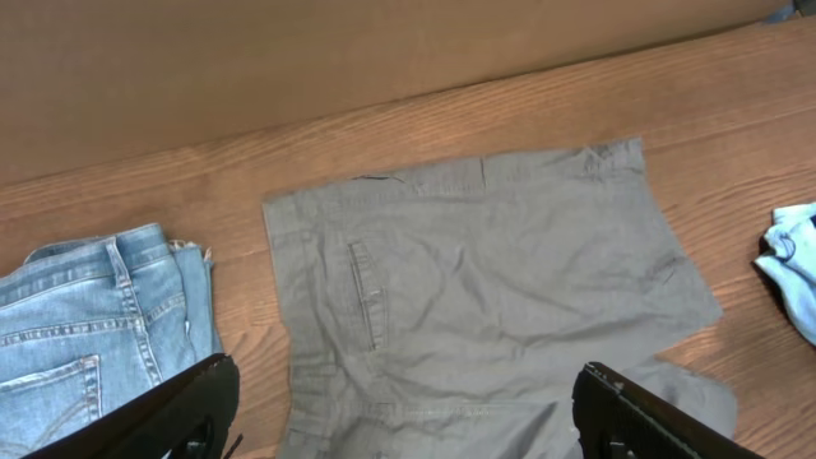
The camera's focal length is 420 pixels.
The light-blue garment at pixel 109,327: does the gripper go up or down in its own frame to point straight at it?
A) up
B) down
B)

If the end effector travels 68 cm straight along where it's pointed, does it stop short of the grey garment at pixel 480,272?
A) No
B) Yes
A)

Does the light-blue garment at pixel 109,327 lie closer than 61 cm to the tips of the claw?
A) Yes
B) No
A)

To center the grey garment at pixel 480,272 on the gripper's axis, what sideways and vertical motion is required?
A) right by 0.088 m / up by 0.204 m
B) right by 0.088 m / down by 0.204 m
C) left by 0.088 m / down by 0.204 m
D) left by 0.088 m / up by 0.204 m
B)

